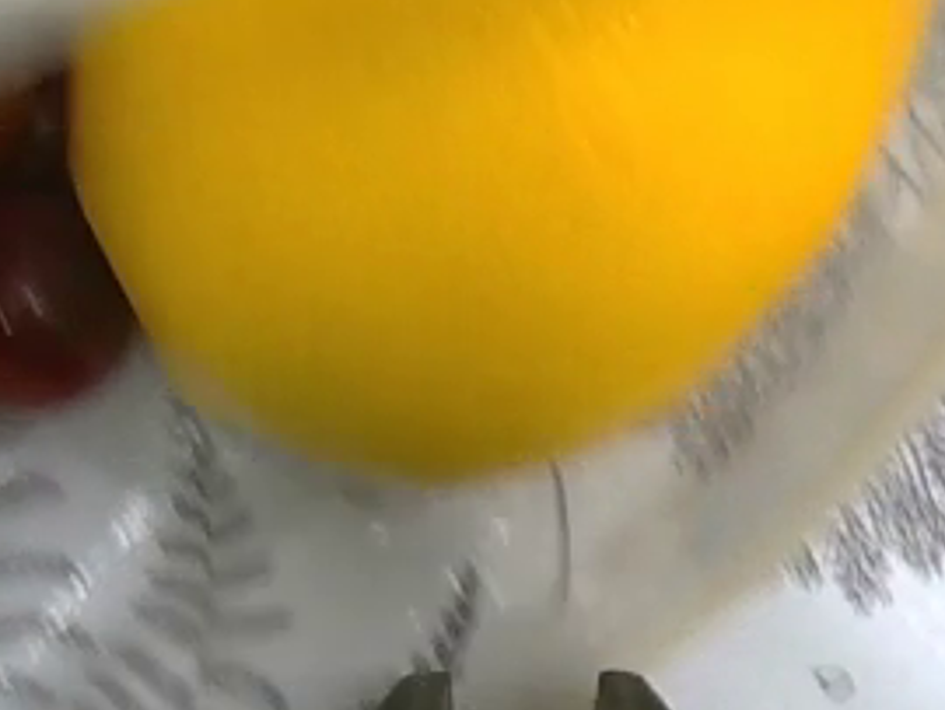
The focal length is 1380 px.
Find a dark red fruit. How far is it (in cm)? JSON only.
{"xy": [47, 316], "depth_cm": 13.5}
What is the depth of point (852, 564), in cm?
15.7
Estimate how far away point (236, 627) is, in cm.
15.7
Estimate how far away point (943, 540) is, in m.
0.157
